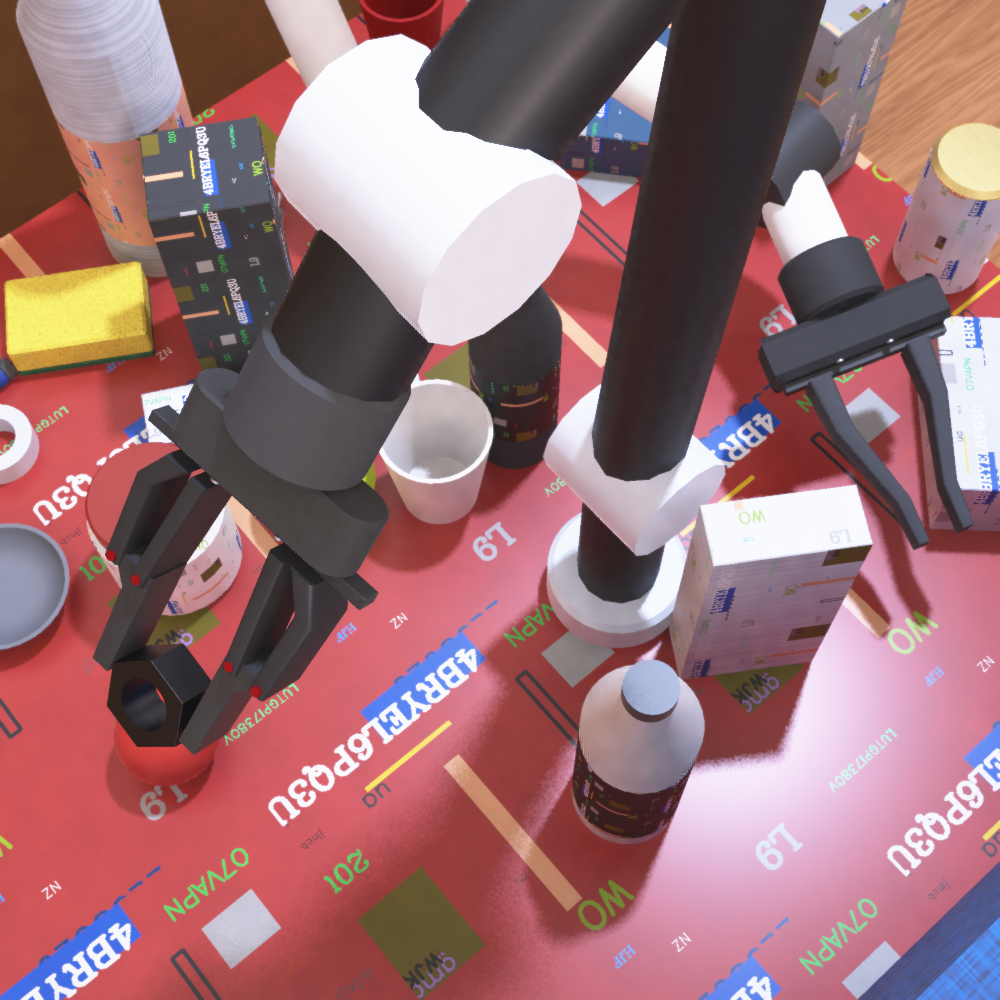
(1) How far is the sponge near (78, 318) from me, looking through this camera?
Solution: Around 107.7 centimeters
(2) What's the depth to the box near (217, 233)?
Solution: Around 94.1 centimeters
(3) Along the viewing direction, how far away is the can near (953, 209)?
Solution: Around 102.9 centimeters
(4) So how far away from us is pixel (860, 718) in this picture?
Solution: Around 97.6 centimeters
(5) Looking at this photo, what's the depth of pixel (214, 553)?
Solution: Around 96.3 centimeters
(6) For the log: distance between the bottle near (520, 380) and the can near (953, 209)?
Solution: Around 33.2 centimeters
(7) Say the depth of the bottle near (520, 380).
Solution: Around 94.8 centimeters
